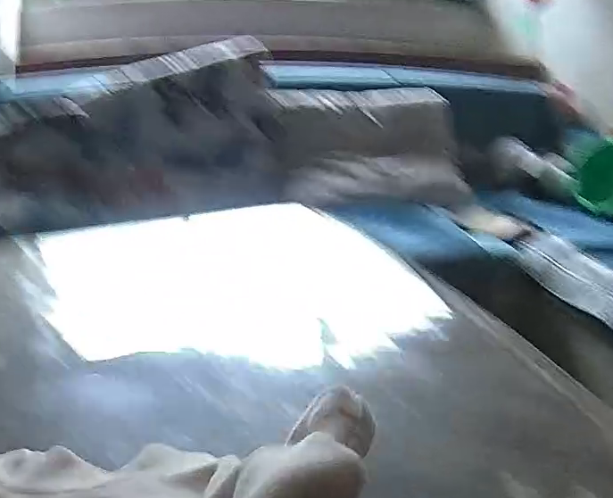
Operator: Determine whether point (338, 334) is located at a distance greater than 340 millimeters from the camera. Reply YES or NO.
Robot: YES
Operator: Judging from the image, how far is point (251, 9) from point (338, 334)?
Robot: 237.5 centimeters
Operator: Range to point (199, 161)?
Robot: 183.2 centimeters
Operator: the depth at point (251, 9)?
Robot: 256.5 centimeters
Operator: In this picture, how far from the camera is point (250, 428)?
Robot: 33.6 centimeters
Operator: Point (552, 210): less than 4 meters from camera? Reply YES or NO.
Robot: YES
